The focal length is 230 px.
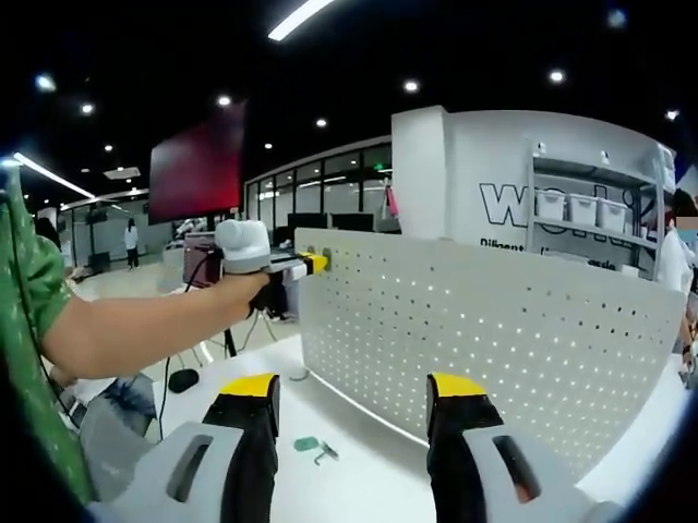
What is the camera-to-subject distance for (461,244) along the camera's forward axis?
251 millimetres

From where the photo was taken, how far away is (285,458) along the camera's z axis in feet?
0.970

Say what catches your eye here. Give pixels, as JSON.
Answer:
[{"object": "table", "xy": [359, 470]}]

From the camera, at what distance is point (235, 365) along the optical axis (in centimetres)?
55.5

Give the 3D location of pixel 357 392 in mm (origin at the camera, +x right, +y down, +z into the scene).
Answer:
(9, 259, 436)

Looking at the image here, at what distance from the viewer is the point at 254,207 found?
5.770 metres

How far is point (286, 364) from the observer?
588mm

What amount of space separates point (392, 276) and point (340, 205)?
4230mm

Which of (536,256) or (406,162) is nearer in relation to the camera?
(536,256)

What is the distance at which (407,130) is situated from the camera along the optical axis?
241.3 cm

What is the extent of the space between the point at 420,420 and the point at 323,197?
4.724 m

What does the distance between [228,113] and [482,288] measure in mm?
769

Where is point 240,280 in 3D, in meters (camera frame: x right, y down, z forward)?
(-0.154, 0.015, 0.289)

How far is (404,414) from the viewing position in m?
0.355

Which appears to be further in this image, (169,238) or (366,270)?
(169,238)

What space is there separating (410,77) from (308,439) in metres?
3.047

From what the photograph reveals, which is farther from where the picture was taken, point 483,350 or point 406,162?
point 406,162

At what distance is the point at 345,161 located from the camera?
13.460 feet
